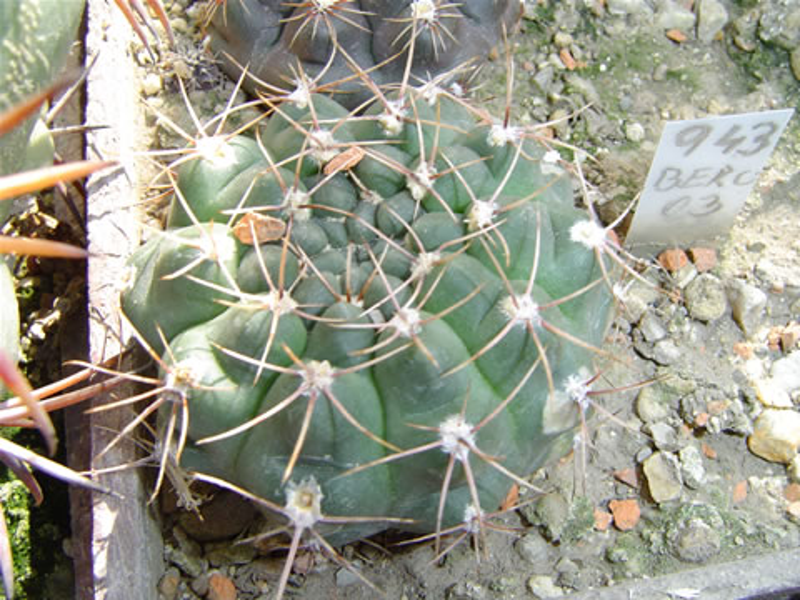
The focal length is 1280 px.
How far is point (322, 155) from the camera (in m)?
0.23
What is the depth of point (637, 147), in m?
0.31
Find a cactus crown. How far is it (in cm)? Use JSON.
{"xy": [372, 307], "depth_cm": 21.3}
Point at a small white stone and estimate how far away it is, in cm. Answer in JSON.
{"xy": [664, 475], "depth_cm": 26.3}
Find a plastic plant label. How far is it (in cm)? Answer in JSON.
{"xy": [704, 177], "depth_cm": 27.2}
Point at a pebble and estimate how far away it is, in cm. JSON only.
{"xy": [745, 305], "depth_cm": 28.3}
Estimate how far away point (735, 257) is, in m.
0.29
